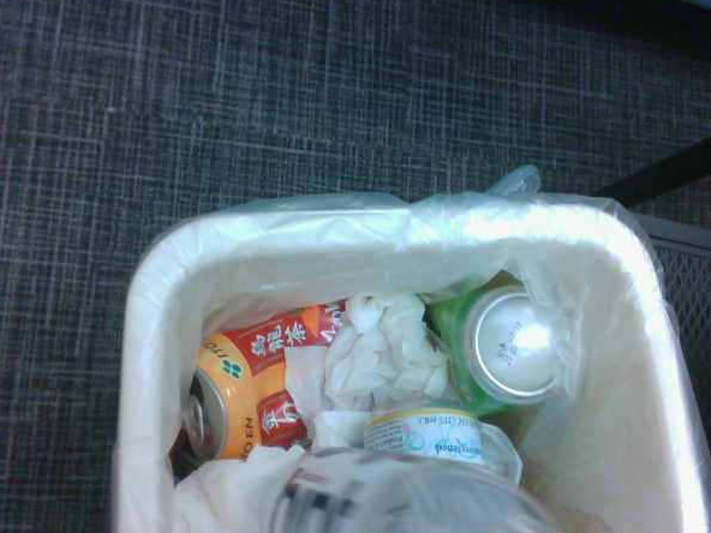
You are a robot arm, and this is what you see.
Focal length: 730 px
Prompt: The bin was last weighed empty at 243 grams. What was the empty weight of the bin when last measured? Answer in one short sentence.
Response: The bin weighed 243 grams when empty.

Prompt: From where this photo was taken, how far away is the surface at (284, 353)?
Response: roughly 39.7cm

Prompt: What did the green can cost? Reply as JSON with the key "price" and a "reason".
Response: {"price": null, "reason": "The photo can't show what the can cost."}

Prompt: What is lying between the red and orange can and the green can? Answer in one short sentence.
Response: Crumpled white tissue is lying between the two cans.

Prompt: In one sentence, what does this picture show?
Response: A view from above of a lined waste bin on a dark patterned carpet, holding drink cans, crumpled tissues and other discarded containers.

